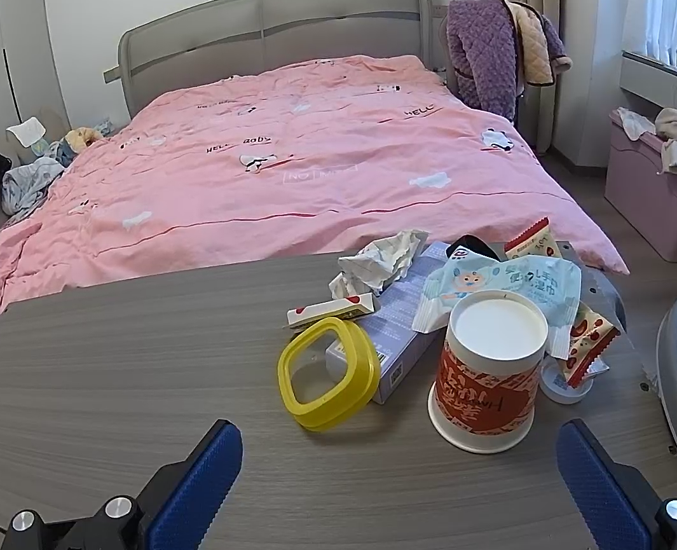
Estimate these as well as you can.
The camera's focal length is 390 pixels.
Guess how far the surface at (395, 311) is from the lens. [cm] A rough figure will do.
Roughly 27 cm.
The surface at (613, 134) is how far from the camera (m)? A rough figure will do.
It's roughly 1.40 m from the lens.
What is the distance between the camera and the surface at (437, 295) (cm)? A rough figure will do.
About 25 cm from the camera.
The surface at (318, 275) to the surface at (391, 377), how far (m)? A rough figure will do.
Roughly 0.15 m in a straight line.
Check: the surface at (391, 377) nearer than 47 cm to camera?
Yes
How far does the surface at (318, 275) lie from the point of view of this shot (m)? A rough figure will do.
The depth is 0.37 m.
